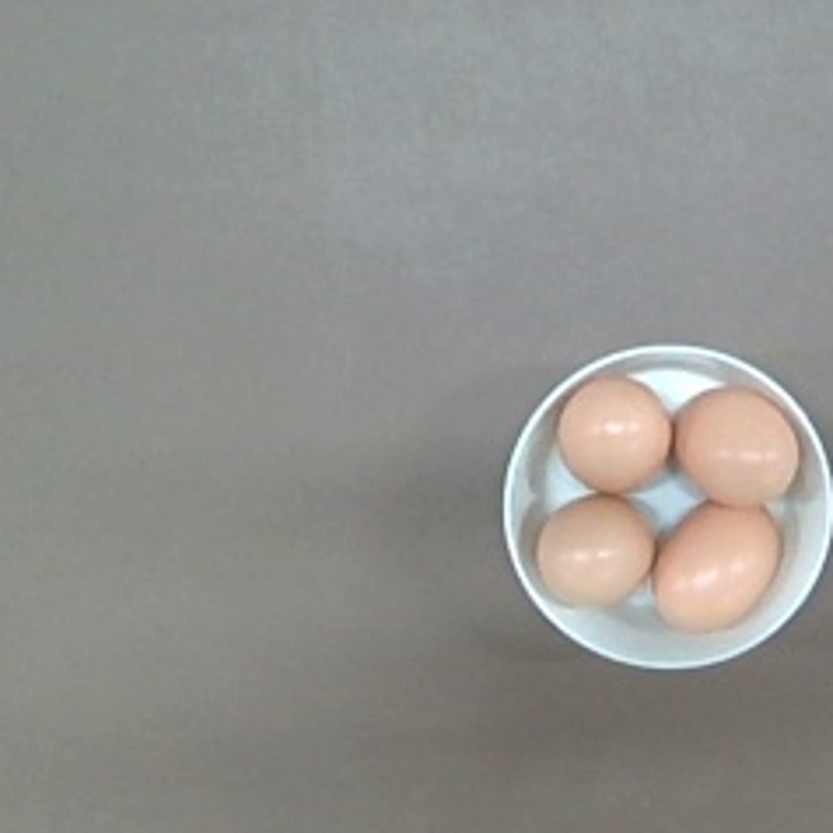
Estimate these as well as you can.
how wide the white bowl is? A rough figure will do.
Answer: Approx. 0.12 m.
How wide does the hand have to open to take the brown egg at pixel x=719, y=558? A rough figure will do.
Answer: Approx. 0.04 m.
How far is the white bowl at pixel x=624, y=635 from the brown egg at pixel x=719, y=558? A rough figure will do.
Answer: Approx. 0.05 m.
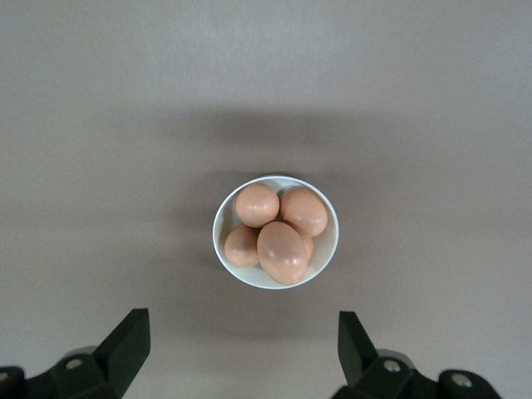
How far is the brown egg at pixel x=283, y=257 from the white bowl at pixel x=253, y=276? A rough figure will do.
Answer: Approx. 0.06 m.
